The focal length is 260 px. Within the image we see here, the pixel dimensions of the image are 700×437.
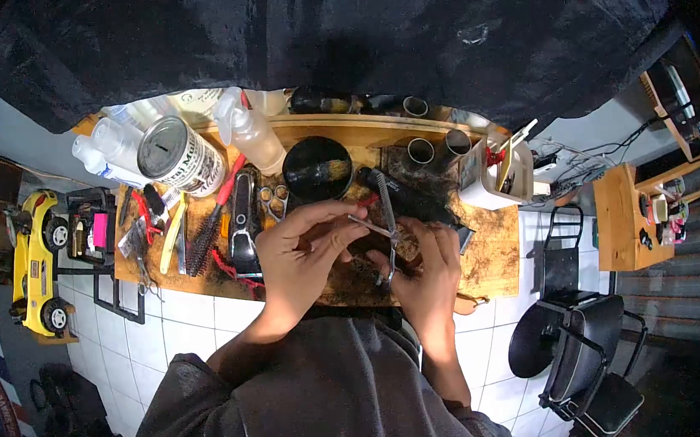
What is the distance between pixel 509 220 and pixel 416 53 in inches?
12.61

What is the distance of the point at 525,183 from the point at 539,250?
1299 millimetres

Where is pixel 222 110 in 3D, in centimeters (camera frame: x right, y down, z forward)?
(-11.9, -10.3, 20.9)

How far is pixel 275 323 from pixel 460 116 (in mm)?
398

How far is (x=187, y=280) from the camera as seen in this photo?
0.36 metres

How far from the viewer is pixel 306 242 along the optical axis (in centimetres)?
24.4

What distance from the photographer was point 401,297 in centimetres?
26.9

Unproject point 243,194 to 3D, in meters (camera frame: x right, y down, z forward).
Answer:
(-0.154, -0.035, 0.353)

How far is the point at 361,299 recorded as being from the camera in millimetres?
377

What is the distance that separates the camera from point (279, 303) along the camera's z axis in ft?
0.72

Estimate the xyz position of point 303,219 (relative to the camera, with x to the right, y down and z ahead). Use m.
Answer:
(-0.038, 0.001, 0.211)

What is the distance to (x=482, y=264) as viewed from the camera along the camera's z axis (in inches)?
15.32

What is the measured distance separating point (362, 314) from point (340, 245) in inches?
7.44

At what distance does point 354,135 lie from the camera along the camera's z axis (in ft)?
1.32

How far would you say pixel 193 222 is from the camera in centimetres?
38.0

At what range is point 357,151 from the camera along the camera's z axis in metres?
0.41

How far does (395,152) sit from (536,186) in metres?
0.71

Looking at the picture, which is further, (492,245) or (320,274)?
(492,245)

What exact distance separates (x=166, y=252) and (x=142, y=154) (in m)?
0.18
